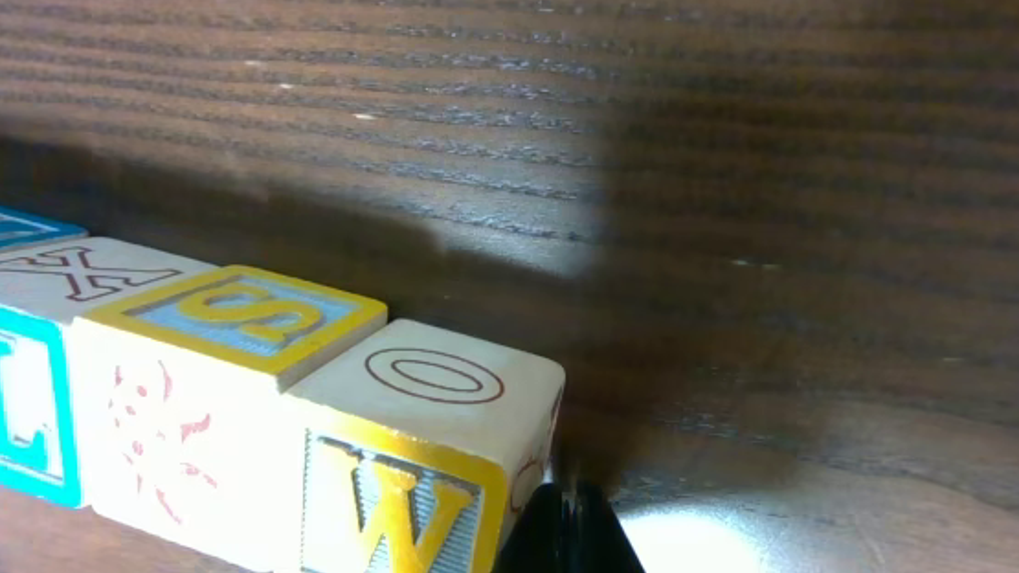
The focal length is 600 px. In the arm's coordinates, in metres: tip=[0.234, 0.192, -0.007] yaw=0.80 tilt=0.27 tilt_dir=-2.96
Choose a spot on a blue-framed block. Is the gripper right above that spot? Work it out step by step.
Blue-framed block: pixel (33, 465)
Where the gripper would land: (563, 508)
Error right in the image ~ -0.071 m
Error up in the image ~ 0.014 m
Image right, in the arm's axes = (cos(yaw), sin(yaw)) = (cos(0.80), sin(0.80)) = (0.697, 0.717)
Image up, in the arm's axes = (-sin(yaw), cos(yaw)) = (-0.717, 0.697)
Move = error right * image right + error up * image up = -0.071 * (0.697, 0.717) + 0.014 * (-0.717, 0.697) = (-0.060, -0.041) m
New position = tip + move = (0.234, 0.192) + (-0.060, -0.041) = (0.174, 0.151) m
Distance to move = sqrt((-0.060)**2 + (-0.041)**2) = 0.073 m
Lined up (within 0.02 m)? 0.073 >= 0.02, so no
